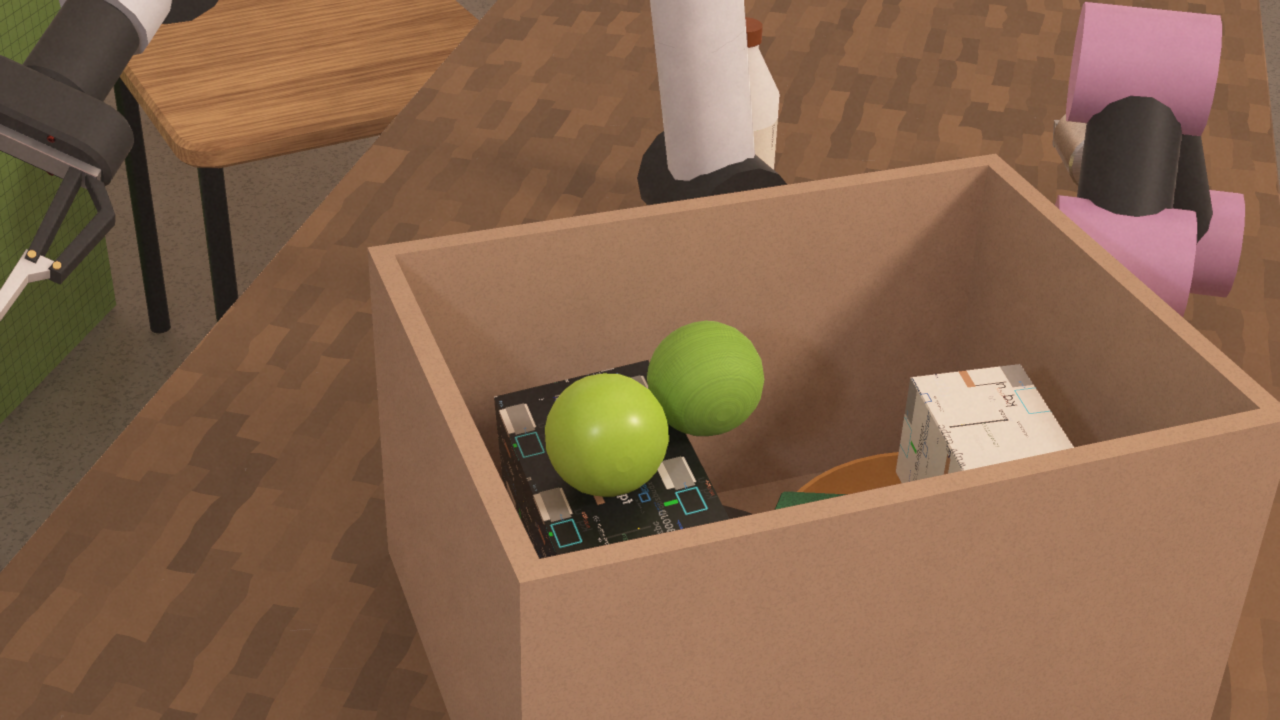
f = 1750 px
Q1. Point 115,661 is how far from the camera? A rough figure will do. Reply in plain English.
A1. The distance between the camera and point 115,661 comes out to 101 centimeters.

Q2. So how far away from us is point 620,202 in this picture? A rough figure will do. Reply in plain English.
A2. The z-distance from the camera to point 620,202 is 149 centimeters.

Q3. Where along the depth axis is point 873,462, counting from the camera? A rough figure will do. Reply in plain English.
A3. Point 873,462 has a depth from the camera of 107 centimeters.

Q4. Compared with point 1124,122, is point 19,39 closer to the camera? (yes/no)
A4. No

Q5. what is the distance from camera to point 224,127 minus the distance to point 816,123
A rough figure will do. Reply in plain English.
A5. Compared with point 816,123, point 224,127 is farther from the lens by 30 centimeters.

